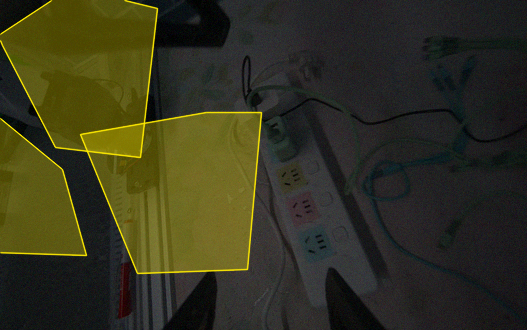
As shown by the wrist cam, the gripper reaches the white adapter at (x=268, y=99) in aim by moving up.
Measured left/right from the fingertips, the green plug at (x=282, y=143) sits 1.9 centimeters to the right.
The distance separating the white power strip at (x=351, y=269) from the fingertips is 15.6 centimeters.
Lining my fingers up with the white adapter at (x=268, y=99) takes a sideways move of 0.3 centimeters to the right.
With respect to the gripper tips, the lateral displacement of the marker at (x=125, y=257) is 24.5 centimeters to the left.
